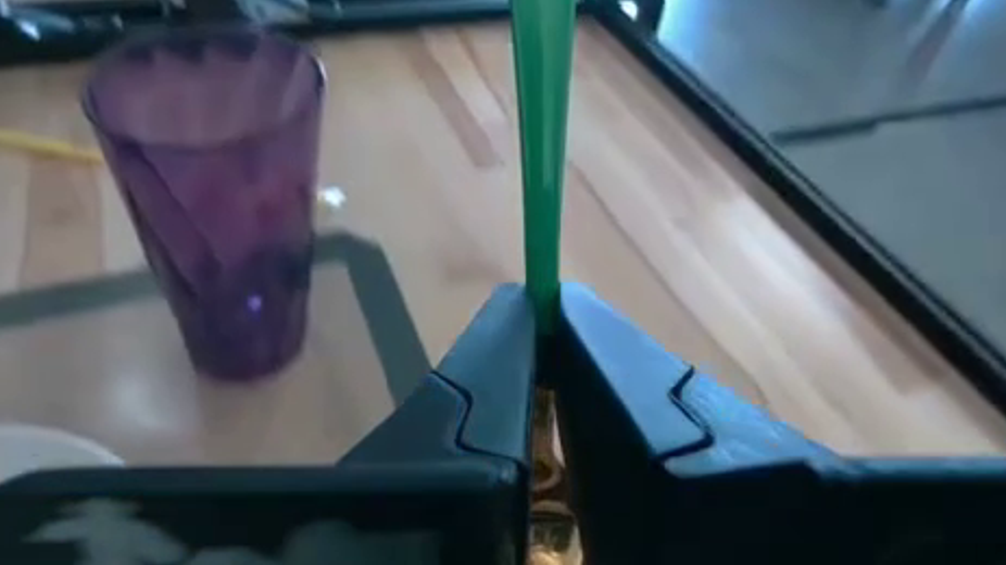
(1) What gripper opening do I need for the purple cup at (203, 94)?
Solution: 7.6 centimetres
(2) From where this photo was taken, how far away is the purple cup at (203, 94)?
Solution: 31.1 centimetres
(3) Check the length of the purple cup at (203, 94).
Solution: 15.2 centimetres
